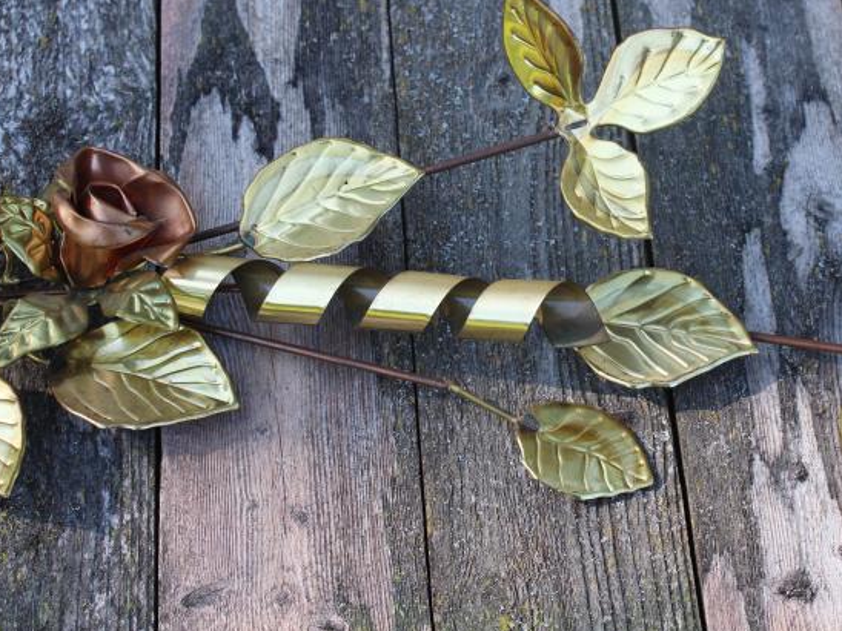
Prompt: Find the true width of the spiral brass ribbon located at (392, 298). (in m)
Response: 0.025 m.

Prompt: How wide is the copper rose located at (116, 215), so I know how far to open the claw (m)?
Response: 0.065 m.

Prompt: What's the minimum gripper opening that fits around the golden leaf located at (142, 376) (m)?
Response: 0.045 m.

